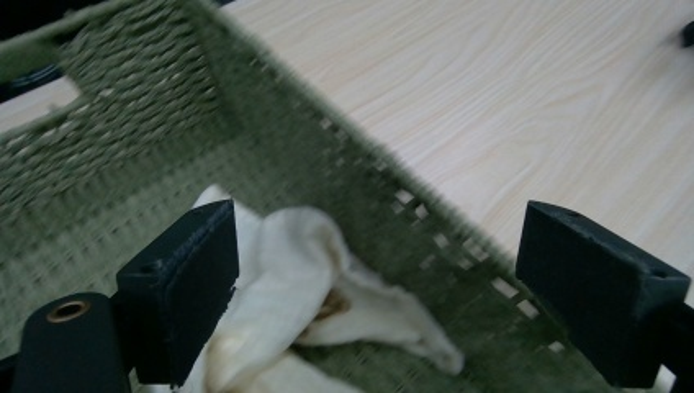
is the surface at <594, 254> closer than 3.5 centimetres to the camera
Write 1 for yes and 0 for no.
0

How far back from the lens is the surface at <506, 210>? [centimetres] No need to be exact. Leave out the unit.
27

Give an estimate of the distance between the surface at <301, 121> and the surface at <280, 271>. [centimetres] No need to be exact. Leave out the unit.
9

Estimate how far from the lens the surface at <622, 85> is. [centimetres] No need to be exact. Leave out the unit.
33

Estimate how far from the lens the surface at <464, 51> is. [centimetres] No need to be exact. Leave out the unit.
36

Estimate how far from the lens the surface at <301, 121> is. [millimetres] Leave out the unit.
188

